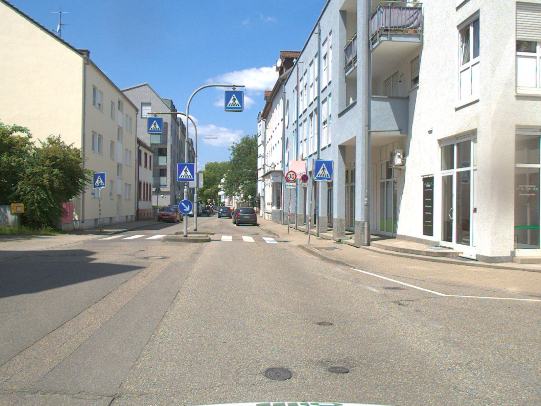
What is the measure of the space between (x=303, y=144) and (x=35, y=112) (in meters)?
15.9

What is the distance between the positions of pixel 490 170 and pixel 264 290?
6958 mm

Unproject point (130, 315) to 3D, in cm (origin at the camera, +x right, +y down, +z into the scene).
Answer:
(-200, 153, 782)

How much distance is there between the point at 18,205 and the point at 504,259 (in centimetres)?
2356

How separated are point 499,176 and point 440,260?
8.63 ft

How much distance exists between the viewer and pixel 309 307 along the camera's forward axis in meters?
8.58

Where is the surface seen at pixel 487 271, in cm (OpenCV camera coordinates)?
(525, 158, 1323)

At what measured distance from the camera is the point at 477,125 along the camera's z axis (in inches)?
568

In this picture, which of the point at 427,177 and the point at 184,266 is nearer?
the point at 184,266

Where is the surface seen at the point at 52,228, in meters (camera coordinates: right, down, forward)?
(-11.35, 1.29, 28.45)

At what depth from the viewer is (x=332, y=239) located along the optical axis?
24361 mm

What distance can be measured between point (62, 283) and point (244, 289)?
3723 mm

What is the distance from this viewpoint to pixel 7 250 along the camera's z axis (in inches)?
756

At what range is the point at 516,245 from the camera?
49.2 ft

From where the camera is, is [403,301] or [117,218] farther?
[117,218]

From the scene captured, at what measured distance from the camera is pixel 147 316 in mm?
7743

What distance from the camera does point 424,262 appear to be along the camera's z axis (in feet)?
49.1

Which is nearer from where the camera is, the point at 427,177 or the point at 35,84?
the point at 427,177

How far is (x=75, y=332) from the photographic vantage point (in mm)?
6665

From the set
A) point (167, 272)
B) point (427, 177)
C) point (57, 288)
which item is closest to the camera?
point (57, 288)

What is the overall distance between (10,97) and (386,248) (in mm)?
24203

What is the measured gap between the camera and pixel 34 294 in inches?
382

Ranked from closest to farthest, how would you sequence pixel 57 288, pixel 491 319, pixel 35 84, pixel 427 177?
pixel 491 319
pixel 57 288
pixel 427 177
pixel 35 84
